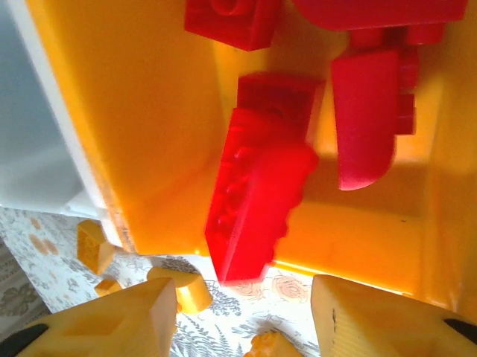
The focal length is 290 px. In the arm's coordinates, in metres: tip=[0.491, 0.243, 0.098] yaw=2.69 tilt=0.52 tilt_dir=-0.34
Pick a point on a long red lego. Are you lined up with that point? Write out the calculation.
Long red lego: at (257, 196)
Spot straight below the gripper: (269, 251)
Offset right in the image: about -0.003 m
Offset up in the image: about 0.025 m
Image right, in the arm's axes = (cos(yaw), sin(yaw)) = (cos(2.69), sin(2.69)) = (-0.900, 0.436)
Image up, in the arm's axes = (-sin(yaw), cos(yaw)) = (-0.436, -0.900)
Move = offset right * image right + offset up * image up = -0.003 * (-0.900, 0.436) + 0.025 * (-0.436, -0.900) = (-0.008, -0.024) m
Goal = tip + move = (0.491, 0.243) + (-0.008, -0.024) = (0.483, 0.219) m
Distance to move = sqrt((-0.008)^2 + (-0.024)^2) = 0.025 m
Lined up (within 0.02 m)? 0.025 >= 0.02, so no
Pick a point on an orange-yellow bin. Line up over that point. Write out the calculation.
Orange-yellow bin: at (150, 111)
Spot straight below the gripper: (269, 251)
Offset right in the image: about -0.053 m
Offset up in the image: about 0.045 m
Image right, in the arm's axes = (cos(yaw), sin(yaw)) = (cos(2.69), sin(2.69)) = (-0.900, 0.436)
Image up, in the arm's axes = (-sin(yaw), cos(yaw)) = (-0.436, -0.900)
Move = offset right * image right + offset up * image up = -0.053 * (-0.900, 0.436) + 0.045 * (-0.436, -0.900) = (0.028, -0.064) m
Goal = tip + move = (0.491, 0.243) + (0.028, -0.064) = (0.519, 0.179) m
Distance to move = sqrt(0.028^2 + (-0.064)^2) = 0.070 m
Lined up already (within 0.02 m)? 0.070 >= 0.02, so no
